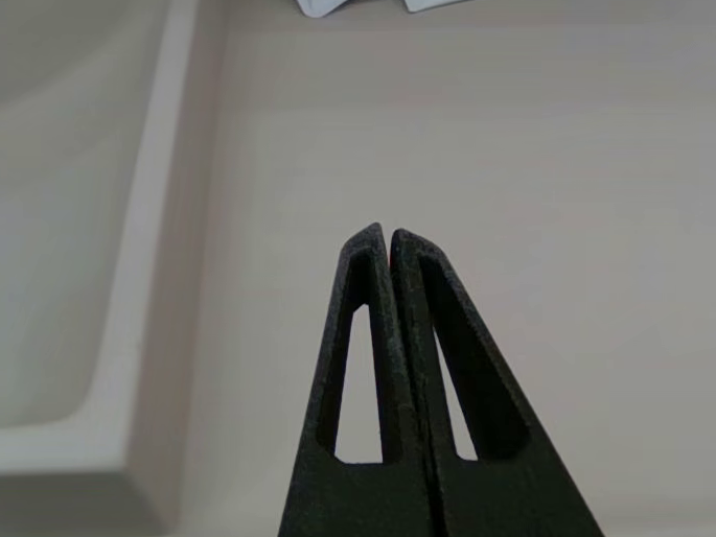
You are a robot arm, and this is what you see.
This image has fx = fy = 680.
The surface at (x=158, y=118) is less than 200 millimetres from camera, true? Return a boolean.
false
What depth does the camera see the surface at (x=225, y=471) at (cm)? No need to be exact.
around 26 centimetres
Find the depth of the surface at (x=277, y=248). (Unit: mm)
around 325 millimetres
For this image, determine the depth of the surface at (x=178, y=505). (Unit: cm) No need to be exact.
around 25 centimetres
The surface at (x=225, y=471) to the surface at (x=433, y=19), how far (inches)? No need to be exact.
around 12 inches
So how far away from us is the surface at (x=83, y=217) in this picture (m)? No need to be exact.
around 0.37 metres
